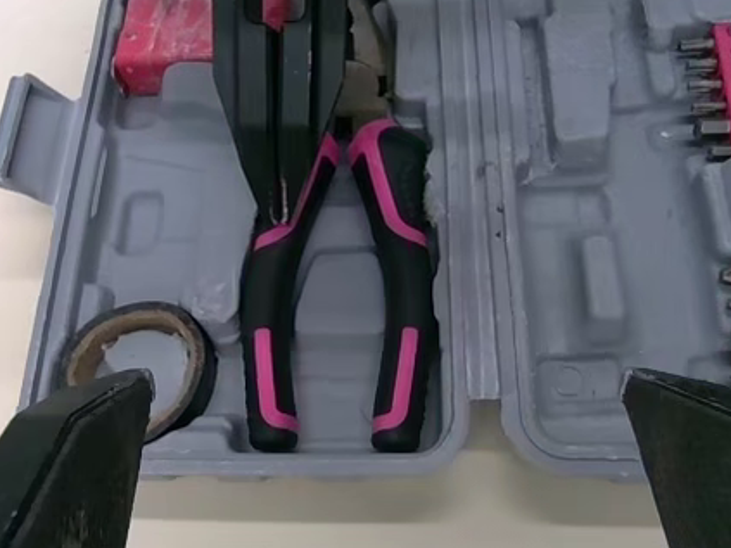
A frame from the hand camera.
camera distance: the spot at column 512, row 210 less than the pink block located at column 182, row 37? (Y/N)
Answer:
Y.
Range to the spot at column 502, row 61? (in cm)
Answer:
The depth is 21 centimetres.
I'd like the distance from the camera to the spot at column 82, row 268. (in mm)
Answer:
The depth is 202 millimetres.
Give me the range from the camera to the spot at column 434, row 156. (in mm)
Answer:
About 204 millimetres.
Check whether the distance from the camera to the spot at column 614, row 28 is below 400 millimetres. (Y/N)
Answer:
Y.
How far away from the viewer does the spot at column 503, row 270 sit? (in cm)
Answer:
It's about 18 centimetres away.
